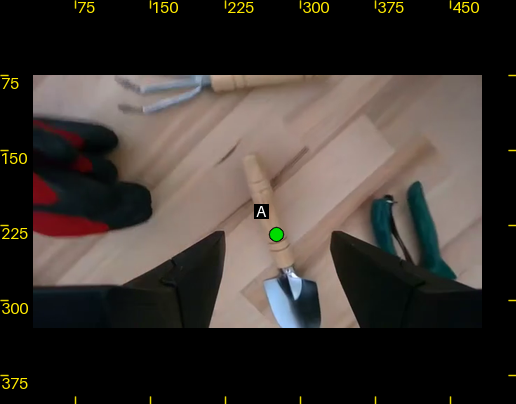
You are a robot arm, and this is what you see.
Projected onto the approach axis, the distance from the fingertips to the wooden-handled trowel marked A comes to 6.0 centimeters.
